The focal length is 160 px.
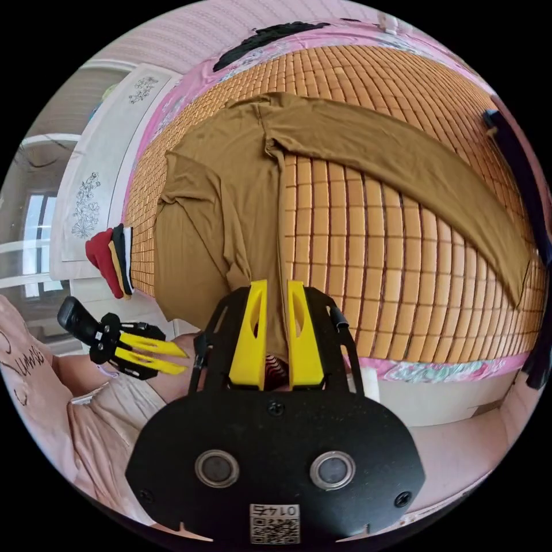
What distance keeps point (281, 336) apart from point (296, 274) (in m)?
0.087

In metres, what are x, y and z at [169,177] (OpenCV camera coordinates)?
(-0.295, -0.286, 0.329)

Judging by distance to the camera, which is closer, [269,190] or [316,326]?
[316,326]

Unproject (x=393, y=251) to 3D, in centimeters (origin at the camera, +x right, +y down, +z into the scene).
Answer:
(12.8, -3.4, 14.8)

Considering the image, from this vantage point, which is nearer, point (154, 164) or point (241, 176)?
point (241, 176)

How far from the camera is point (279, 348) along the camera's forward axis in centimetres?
21.8

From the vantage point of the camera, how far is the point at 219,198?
0.805 ft

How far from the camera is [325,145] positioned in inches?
6.68

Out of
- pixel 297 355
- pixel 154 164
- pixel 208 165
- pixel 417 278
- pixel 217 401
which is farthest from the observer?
pixel 154 164

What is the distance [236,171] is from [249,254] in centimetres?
15.2

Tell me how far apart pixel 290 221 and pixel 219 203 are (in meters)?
0.139

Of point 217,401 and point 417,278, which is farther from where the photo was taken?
point 417,278

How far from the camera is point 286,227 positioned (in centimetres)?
20.7

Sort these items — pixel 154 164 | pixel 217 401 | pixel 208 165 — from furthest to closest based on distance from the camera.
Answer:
1. pixel 154 164
2. pixel 208 165
3. pixel 217 401

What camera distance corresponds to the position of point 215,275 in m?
0.268

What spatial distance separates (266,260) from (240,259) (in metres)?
0.041

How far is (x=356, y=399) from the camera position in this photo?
4.4cm

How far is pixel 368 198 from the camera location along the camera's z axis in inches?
6.14

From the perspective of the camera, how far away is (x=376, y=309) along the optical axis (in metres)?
0.161

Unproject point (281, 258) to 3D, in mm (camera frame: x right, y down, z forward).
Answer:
(5, -31, 210)

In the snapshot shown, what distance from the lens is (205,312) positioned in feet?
0.959

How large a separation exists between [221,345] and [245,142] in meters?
0.324

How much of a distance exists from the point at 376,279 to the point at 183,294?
1.180 ft
